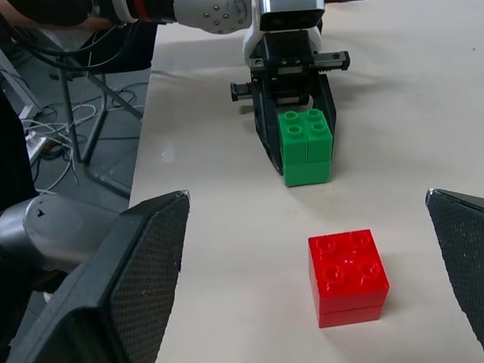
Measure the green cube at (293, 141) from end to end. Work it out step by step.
Physical size ≈ 3.6 cm
Endpoints: (290, 111), (296, 165)
Size in the image = √((296 - 290)² + (165 - 111)²) = 54 px
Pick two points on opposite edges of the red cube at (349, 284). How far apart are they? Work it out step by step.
Physical size ≈ 4.2 cm
Endpoints: (342, 233), (355, 321)
Size in the image = √((355 - 342)² + (321 - 233)²) = 89 px
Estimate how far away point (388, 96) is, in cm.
29.1
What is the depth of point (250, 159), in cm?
25.3
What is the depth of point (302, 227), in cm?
20.9
